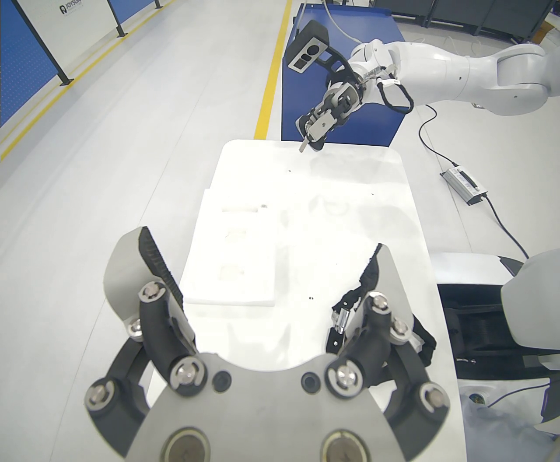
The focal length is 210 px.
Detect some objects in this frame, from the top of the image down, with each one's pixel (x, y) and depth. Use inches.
1. blue partition panel: [372, 124]; 27.5 in
2. silver power adapter: [457, 177]; 52.0 in
3. white foam tray: [231, 259]; 19.2 in

